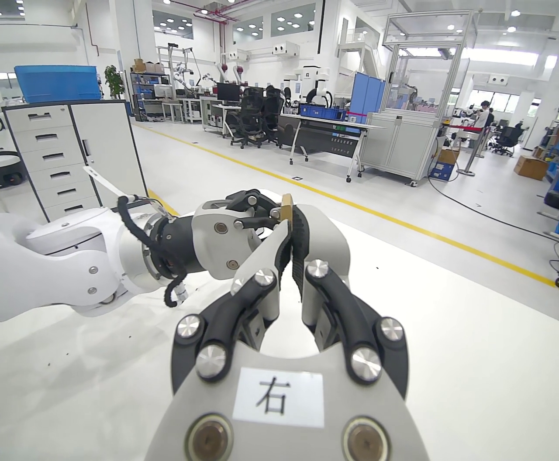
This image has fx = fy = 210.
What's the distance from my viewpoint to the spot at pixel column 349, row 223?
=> Somewhere near 1.85 meters.
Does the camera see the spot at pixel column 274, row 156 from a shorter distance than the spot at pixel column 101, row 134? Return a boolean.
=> false
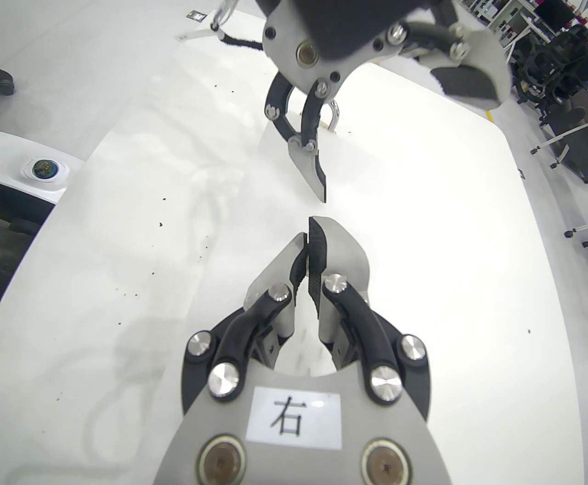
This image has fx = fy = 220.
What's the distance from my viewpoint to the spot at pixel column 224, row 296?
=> Somewhere near 0.17 meters.
